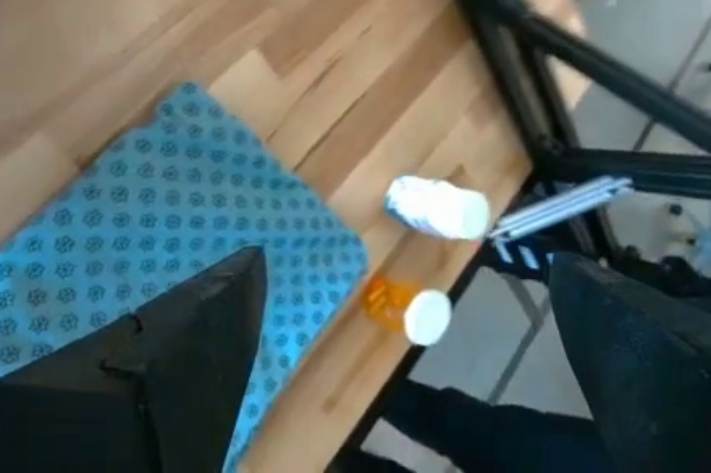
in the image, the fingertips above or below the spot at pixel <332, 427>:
above
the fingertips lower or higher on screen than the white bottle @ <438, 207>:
lower
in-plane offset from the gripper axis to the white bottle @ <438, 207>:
right: 5 cm; down: 11 cm
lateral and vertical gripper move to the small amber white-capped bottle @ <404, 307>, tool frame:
right: 2 cm; down: 18 cm
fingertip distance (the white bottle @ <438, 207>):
32 cm
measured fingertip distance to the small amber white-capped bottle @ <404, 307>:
33 cm
